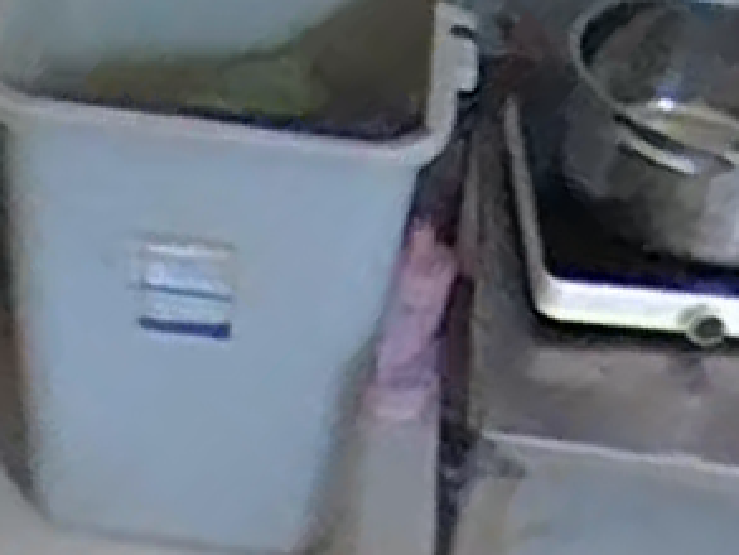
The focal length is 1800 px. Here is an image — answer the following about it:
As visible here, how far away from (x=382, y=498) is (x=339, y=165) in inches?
16.25

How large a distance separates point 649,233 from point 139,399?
46.6 cm

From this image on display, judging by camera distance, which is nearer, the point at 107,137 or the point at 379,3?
the point at 107,137

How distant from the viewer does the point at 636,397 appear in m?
1.477

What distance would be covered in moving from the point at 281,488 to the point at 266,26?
1.456 feet

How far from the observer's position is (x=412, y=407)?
72.08 inches

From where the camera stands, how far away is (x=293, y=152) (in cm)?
143.9

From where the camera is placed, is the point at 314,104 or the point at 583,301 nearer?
the point at 583,301

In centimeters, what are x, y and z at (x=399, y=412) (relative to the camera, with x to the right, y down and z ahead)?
(3.1, 13.8, 184.3)

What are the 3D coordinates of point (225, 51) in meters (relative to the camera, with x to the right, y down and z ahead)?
(-0.135, -0.213, 1.686)

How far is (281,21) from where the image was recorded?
1715mm

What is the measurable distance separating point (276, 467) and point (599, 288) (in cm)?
34.4

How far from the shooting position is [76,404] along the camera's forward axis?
5.259 ft

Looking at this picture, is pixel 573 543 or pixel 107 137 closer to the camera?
pixel 107 137

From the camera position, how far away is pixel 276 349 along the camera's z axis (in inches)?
60.72

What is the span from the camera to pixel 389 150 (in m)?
1.451

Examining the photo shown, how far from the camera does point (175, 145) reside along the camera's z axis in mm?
1435

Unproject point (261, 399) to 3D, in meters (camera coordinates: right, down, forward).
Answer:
(-0.095, 0.107, 1.571)

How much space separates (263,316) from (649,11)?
16.41 inches

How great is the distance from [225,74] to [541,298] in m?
0.403

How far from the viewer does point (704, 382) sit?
1.474 m
